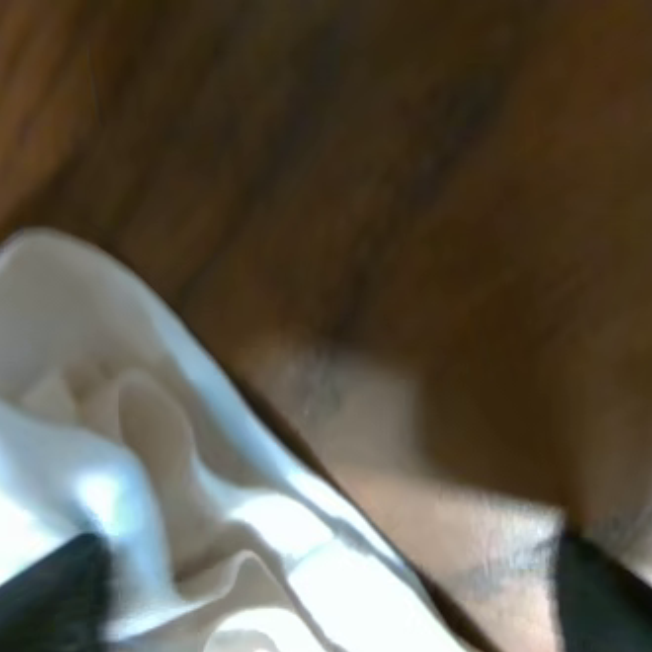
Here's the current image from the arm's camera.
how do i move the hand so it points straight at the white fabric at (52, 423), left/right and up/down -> 3.8 centimetres to the left; 2.7 centimetres up.
